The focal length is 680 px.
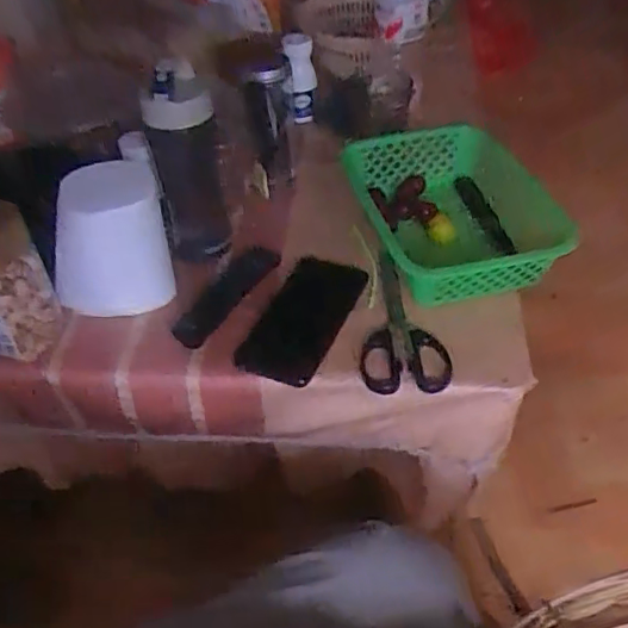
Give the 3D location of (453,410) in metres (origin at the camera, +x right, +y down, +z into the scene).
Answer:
(0.127, 0.088, 0.618)

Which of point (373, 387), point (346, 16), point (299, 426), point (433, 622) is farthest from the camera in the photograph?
point (346, 16)

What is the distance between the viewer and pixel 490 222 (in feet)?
2.552

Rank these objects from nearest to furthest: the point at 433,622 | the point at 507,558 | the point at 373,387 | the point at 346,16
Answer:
the point at 433,622, the point at 373,387, the point at 507,558, the point at 346,16

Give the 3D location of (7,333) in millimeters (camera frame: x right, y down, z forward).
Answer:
(-274, 17, 601)

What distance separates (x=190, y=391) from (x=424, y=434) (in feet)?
0.733

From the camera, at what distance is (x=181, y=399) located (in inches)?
24.50

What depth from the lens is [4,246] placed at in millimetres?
591

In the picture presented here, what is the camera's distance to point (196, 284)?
69.6 centimetres

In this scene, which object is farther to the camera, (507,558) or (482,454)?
(507,558)

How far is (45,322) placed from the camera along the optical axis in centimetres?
62.9

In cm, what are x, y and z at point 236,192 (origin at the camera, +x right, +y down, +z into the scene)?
(-8.7, -13.7, 76.0)

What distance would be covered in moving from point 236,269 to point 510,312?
28.2 centimetres

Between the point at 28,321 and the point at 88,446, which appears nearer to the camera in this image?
the point at 28,321

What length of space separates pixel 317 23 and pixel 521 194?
0.606 metres

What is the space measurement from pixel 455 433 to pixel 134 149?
43.1 cm

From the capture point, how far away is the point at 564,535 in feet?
3.166

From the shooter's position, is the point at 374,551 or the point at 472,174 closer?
the point at 374,551

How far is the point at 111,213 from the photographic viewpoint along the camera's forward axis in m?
0.599

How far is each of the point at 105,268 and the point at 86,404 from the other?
13.2cm

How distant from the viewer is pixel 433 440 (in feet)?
2.115

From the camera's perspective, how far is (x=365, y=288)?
0.682 metres

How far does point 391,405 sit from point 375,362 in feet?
0.143
